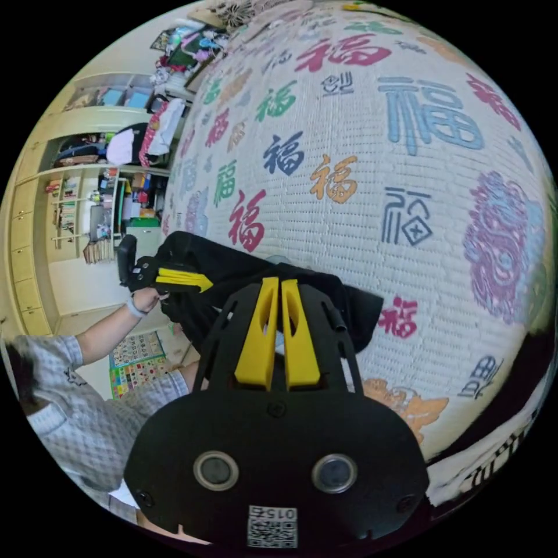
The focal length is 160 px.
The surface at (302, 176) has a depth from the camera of 18.4 cm.
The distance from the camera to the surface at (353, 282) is 16.9 cm.
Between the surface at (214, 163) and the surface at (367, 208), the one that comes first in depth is the surface at (367, 208).
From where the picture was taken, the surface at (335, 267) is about 18.0 cm away.
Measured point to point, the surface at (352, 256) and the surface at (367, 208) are 5.4 cm apart.
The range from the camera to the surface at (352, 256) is 16.5 cm.
